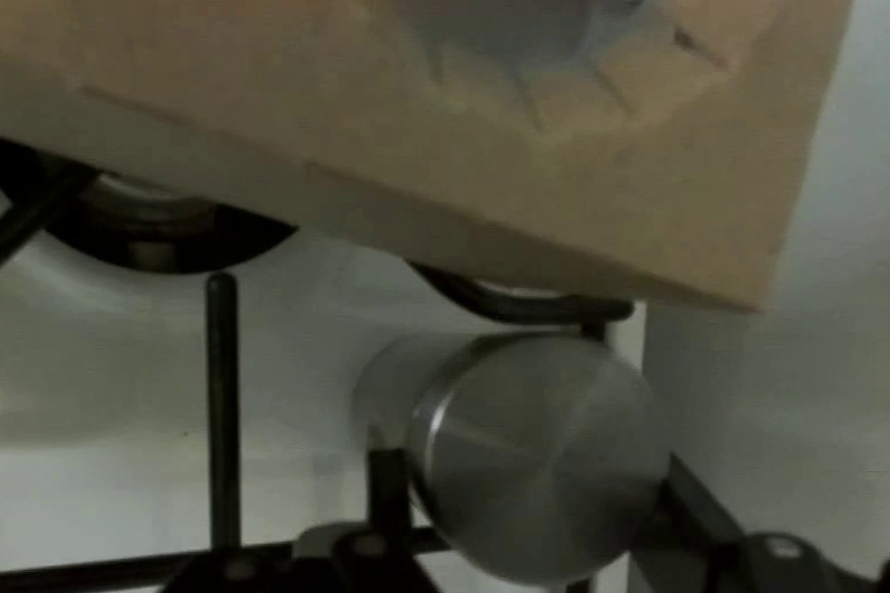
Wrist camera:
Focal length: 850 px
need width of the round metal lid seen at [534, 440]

4.5 cm.

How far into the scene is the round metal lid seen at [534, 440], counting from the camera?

14.8 cm.

